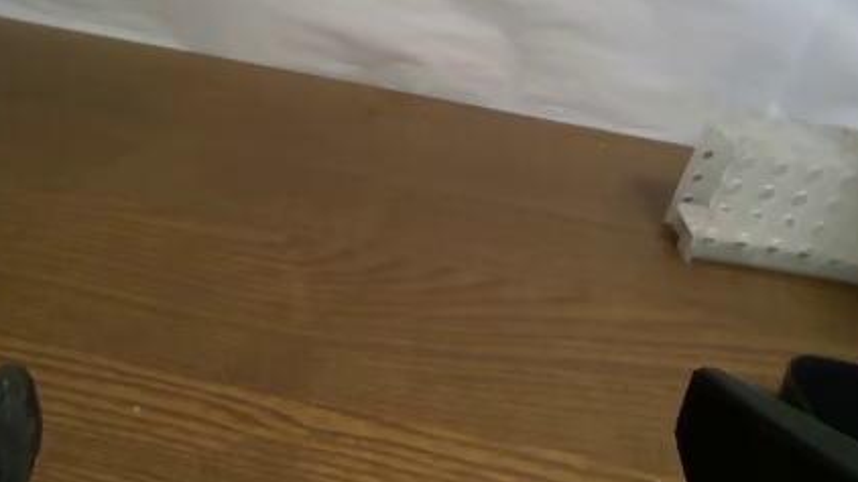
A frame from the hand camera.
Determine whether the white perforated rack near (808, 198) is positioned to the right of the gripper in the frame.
yep

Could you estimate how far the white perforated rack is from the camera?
Looks like 43 cm.

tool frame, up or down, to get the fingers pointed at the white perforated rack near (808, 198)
Shift down.

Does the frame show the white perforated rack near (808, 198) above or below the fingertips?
The white perforated rack near (808, 198) appears above the fingertips in the frame.

